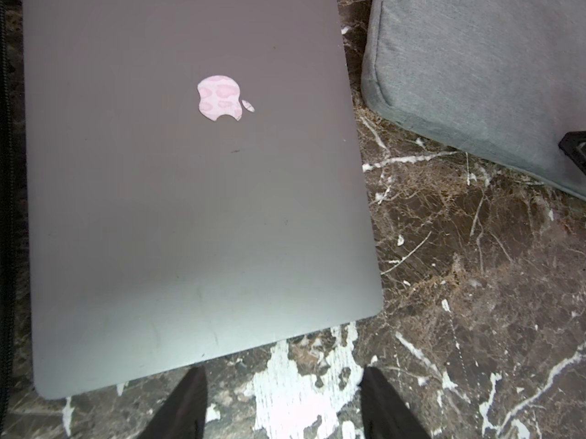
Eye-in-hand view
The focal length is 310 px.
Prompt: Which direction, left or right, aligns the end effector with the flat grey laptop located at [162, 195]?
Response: left

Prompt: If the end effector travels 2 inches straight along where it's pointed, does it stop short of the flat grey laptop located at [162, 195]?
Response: yes

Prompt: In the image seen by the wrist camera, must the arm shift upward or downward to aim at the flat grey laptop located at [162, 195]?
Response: up

